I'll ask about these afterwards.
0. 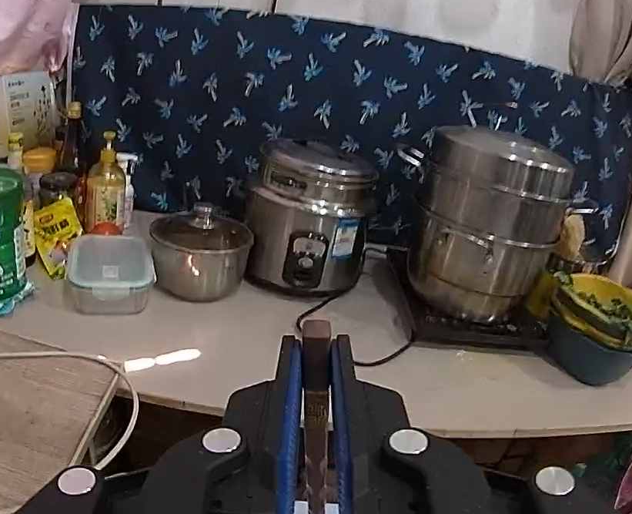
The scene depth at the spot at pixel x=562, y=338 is 786 mm.
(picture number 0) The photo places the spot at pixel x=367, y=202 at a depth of 878 mm.
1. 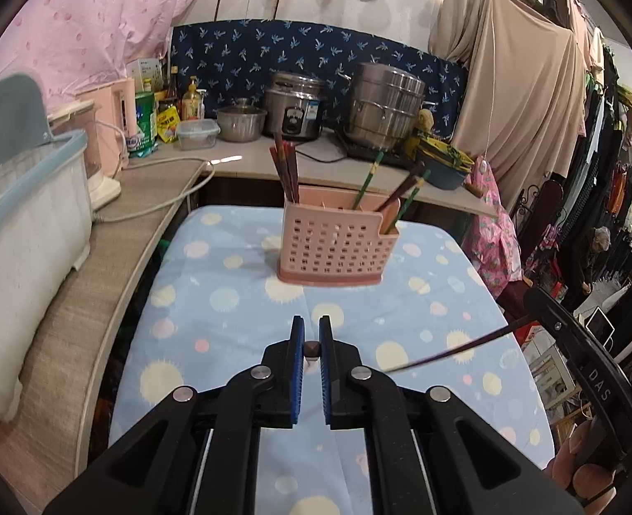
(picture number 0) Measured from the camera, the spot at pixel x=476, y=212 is 747 mm away.
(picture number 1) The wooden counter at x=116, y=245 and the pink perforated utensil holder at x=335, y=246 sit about 354 mm from each other.
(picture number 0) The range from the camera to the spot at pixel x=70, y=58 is 952 mm.
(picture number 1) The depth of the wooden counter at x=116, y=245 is 316 mm.
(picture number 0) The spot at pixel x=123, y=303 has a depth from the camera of 705 mm.
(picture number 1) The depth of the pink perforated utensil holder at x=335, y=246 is 377 mm.
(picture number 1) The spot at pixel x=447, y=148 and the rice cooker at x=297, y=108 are 566 mm apart.
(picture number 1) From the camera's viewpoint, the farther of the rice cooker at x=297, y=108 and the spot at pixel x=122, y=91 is the rice cooker at x=297, y=108.
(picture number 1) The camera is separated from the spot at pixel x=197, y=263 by 406 mm.
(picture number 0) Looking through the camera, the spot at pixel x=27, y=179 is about 776 mm away.
